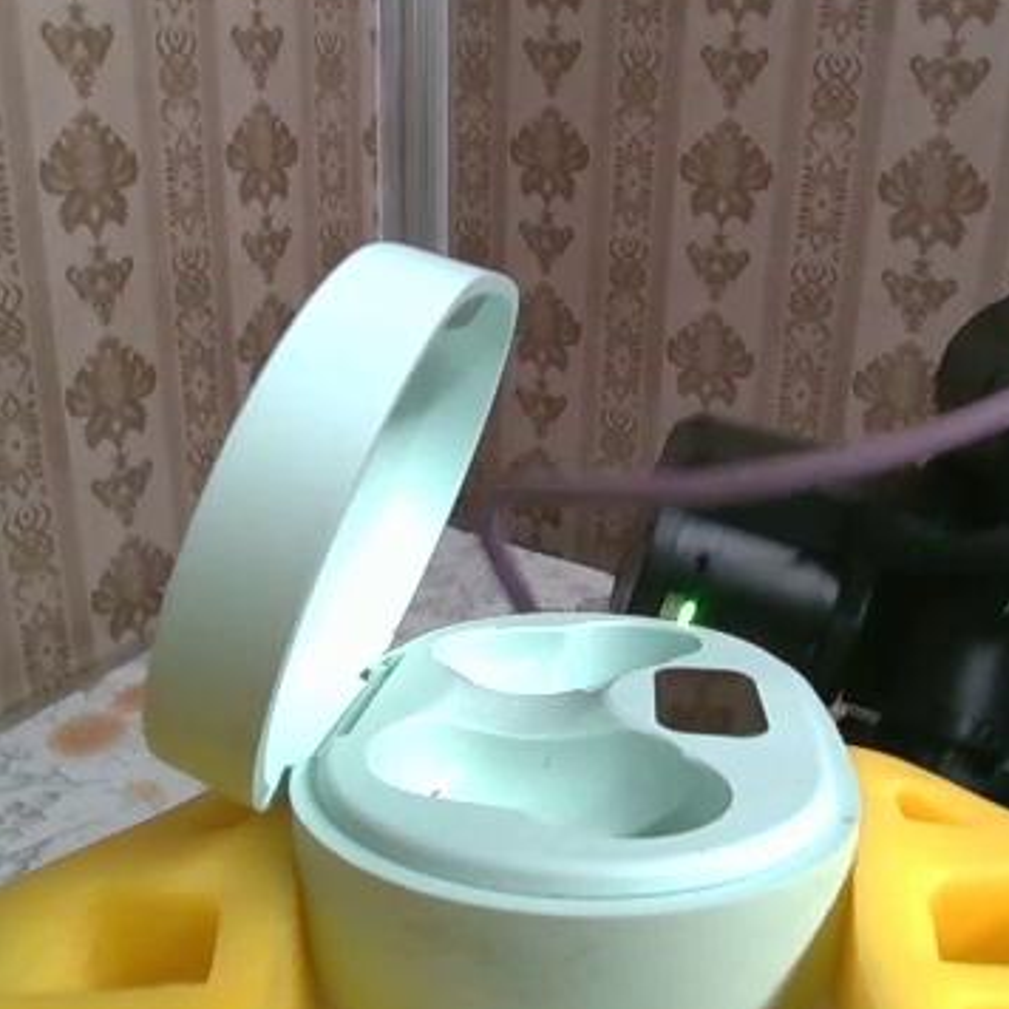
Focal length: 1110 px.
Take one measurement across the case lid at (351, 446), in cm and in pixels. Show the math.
Real size ≈ 3.7 cm
Edge pixels: (204, 782), (434, 257)
Size in pixels = √((434 − 204)² + (782 − 257)²) = 573 px
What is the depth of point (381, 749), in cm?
7.6
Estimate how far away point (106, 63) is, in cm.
64.1
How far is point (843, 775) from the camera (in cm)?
7.5
